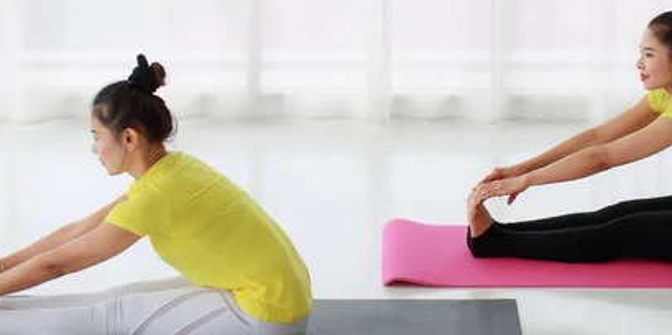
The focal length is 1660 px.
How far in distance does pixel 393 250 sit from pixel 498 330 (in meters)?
0.71

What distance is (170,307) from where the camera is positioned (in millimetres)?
3528

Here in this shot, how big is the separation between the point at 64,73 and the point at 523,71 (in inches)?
68.5

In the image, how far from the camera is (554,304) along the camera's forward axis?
393 cm

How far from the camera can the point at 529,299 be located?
3.97 m

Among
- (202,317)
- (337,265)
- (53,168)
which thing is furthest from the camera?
(53,168)

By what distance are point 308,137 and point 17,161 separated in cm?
107

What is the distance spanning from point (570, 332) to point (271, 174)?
186 centimetres

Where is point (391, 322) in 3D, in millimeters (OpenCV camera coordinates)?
(126, 352, 3763)

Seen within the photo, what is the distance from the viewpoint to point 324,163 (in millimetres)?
5579

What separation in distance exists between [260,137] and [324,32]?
53 cm

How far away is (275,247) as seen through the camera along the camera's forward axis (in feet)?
11.5

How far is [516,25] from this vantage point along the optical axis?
20.4 feet

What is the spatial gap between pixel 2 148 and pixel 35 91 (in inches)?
21.1

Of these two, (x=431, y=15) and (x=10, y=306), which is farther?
(x=431, y=15)

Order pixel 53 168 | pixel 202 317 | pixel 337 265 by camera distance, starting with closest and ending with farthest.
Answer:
pixel 202 317 → pixel 337 265 → pixel 53 168

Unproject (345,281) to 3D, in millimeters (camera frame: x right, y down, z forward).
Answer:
(25, 285, 4145)

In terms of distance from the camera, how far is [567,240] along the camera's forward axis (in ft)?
14.0

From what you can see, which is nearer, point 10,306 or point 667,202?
point 10,306

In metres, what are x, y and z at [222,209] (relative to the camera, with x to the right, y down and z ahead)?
(-0.24, 0.09, 3.49)

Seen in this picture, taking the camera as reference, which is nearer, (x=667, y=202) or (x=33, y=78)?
(x=667, y=202)

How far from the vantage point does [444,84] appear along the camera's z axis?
249 inches

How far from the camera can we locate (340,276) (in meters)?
4.19
